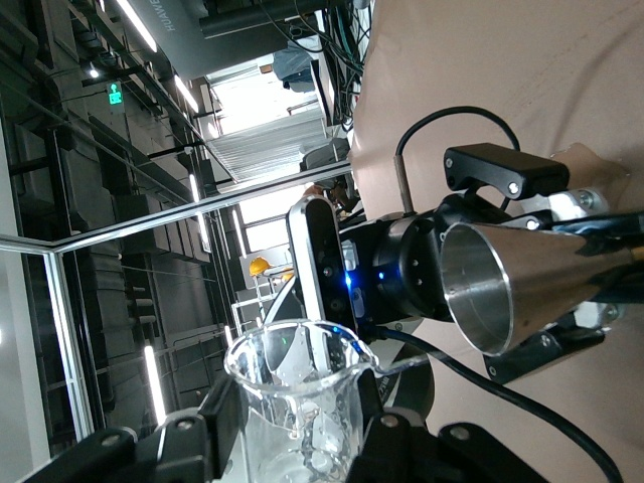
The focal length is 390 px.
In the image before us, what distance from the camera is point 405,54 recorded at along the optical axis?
57.7 cm

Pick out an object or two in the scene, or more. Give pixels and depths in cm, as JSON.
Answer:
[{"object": "half-cropped cup", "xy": [297, 396], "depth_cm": 13.3}]

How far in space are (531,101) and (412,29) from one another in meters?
0.274

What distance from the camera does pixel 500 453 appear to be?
0.098 meters

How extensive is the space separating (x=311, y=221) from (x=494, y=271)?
10.4cm

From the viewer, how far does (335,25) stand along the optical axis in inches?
35.64

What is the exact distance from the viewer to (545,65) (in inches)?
11.40

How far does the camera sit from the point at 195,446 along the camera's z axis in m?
0.102

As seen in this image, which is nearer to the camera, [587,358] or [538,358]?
[538,358]

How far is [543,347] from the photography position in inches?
8.86

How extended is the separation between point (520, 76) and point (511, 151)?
0.469 ft

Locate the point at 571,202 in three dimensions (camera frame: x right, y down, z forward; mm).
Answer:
(129, -21, 202)

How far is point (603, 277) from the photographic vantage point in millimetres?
174

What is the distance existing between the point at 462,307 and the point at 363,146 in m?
0.932

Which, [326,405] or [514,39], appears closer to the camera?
[326,405]

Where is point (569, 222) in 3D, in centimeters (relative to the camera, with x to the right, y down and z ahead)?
(12.6, -1.0, 19.9)

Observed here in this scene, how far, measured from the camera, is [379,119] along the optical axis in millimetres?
832

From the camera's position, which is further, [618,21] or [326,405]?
[618,21]
